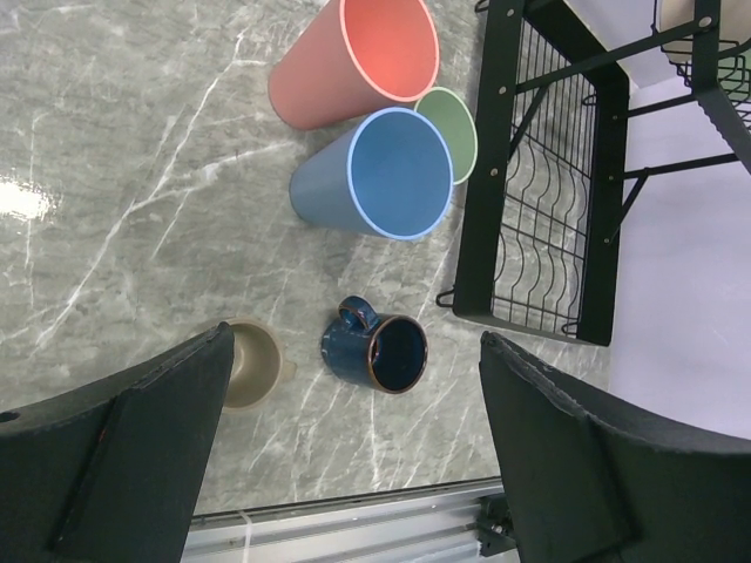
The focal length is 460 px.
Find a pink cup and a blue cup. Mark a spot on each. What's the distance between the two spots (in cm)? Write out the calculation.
Pink cup: pixel (390, 46), depth ≈ 34.4 cm
Blue cup: pixel (381, 181), depth ≈ 36.3 cm
Gap in the image plane ≈ 9.8 cm
Depth gap = 36.3 - 34.4 = 1.9 cm
Total distance = sqrt(gap in the image plane^2 + depth gap^2) = sqrt(9.8^2 + 1.9^2) = 10.0 cm
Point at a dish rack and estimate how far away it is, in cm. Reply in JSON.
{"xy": [546, 210], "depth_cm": 65.5}
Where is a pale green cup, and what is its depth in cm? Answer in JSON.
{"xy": [441, 106], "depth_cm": 38.6}
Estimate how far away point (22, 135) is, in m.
0.283
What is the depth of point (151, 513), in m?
0.097
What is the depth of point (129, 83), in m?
0.321
